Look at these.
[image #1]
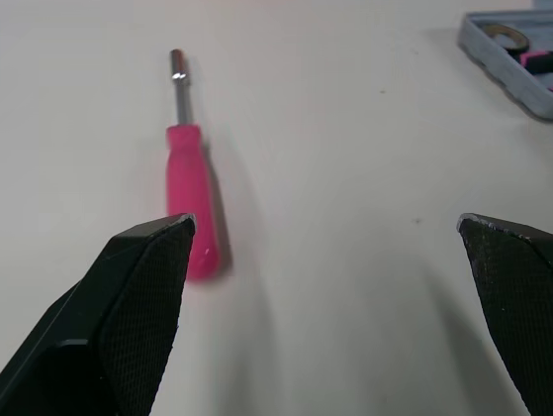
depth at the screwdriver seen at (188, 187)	18 centimeters
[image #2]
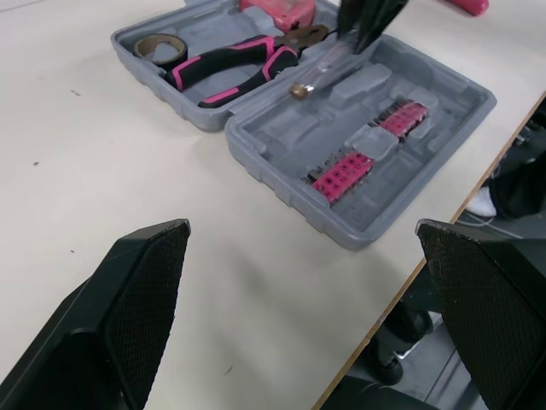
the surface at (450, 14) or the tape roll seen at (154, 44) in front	the tape roll seen at (154, 44)
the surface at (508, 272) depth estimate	7 centimeters
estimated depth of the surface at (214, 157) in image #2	22 centimeters
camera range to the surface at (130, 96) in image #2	25 centimeters
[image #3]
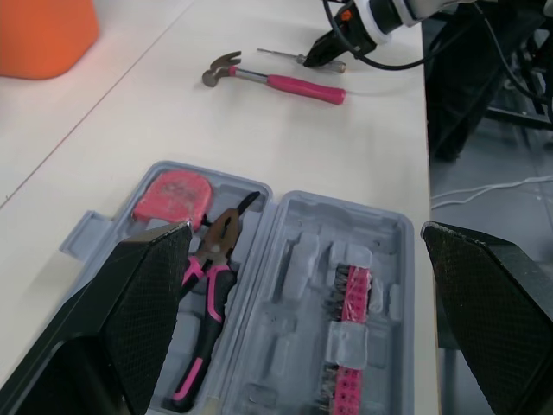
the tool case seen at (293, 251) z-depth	28 centimeters
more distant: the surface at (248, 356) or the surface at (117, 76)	the surface at (117, 76)
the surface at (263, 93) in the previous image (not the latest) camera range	25 centimeters
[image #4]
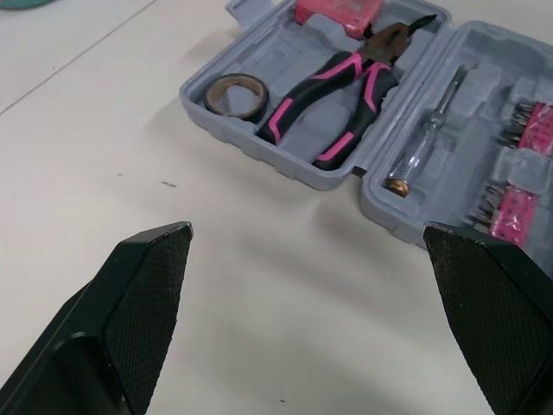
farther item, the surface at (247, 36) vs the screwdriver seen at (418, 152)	the surface at (247, 36)
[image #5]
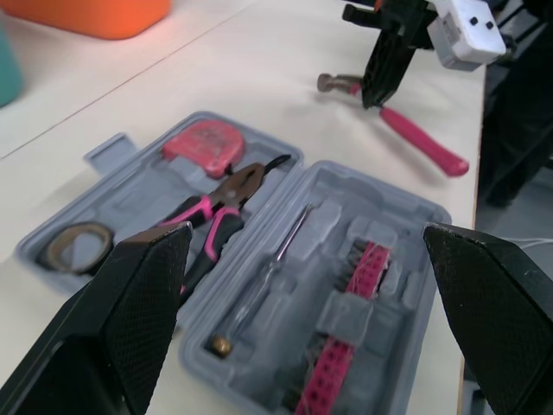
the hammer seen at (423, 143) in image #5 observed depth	33 centimeters
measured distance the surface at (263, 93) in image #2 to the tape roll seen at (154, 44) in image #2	11 centimeters
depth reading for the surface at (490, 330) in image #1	9 centimeters
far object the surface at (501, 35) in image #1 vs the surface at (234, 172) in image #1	the surface at (501, 35) in image #1
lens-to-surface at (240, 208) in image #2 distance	20 centimeters
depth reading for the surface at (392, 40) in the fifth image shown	30 centimeters
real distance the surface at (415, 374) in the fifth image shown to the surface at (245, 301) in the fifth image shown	11 centimeters
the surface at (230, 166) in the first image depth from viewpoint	21 centimeters
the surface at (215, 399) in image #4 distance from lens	15 centimeters
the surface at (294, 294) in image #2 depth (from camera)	18 centimeters
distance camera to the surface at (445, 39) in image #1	31 centimeters
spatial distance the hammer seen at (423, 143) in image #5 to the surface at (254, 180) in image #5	17 centimeters
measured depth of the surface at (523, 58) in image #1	28 centimeters
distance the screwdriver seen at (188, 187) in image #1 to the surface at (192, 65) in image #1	12 centimeters
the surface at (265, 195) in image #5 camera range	27 centimeters
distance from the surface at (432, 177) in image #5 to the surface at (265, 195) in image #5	16 centimeters
